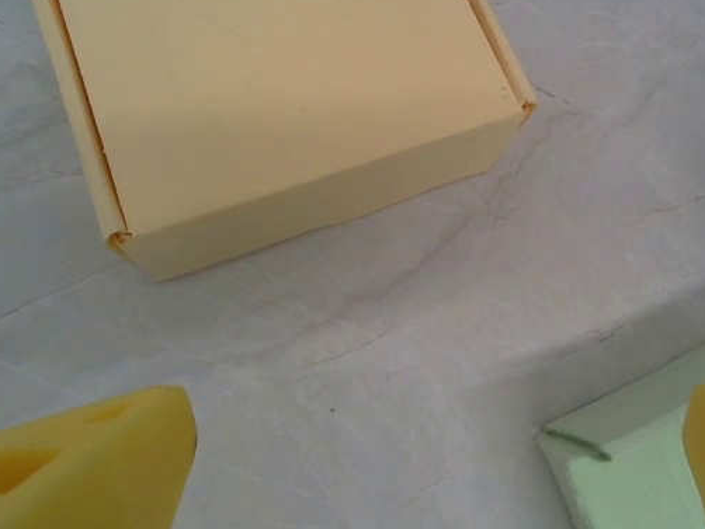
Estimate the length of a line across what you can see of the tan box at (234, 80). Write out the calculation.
Actual span ≈ 15.1 cm
Edges: (74, 130), (487, 4)
Span in pixels = √((487 − 74)² + (130 − 4)²) = 432 px
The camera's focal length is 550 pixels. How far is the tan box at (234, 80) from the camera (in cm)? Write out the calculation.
Depth = focal length × actual span ÷ span in pixels = 550 × 15.1 ÷ 432 = 19.2 cm
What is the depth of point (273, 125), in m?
0.184
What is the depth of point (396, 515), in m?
0.193
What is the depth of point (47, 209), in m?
0.198
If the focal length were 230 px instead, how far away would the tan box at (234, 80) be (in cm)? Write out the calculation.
Depth = focal length × actual span ÷ span in pixels = 230 × 15.1 ÷ 432 = 8.0 cm
